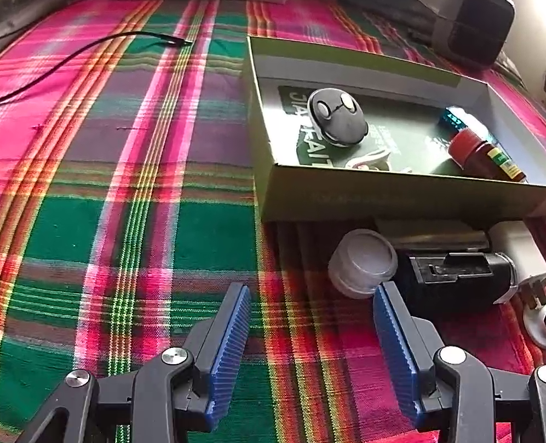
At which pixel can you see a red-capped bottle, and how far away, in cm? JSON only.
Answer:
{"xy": [483, 155], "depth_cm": 19.4}

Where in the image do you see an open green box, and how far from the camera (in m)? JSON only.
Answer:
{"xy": [409, 196], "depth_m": 0.157}

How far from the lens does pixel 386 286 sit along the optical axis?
0.110 metres

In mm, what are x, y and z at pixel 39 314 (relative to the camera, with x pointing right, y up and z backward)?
(-98, -40, -113)

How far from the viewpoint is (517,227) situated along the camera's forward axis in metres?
0.164

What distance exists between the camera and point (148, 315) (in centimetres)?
12.4

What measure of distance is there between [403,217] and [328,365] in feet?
0.288

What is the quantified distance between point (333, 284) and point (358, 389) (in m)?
0.048

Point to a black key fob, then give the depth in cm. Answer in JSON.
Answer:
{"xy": [338, 114], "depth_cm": 19.6}

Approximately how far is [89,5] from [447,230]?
46.8cm

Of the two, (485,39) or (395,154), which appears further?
(485,39)

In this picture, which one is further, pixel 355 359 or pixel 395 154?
pixel 395 154

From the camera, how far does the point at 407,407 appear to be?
0.070 meters

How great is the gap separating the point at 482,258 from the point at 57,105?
10.99 inches

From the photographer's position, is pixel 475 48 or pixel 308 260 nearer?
pixel 308 260

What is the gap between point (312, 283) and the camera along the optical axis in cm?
14.6

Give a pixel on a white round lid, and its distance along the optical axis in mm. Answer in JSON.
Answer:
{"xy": [361, 262], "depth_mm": 136}

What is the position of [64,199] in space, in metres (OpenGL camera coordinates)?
(-0.107, 0.010, -0.149)

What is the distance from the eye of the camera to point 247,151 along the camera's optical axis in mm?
192

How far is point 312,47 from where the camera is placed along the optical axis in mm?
232

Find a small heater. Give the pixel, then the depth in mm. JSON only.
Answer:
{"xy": [475, 21], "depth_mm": 347}

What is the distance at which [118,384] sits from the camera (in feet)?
0.249

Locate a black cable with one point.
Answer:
[45,76]
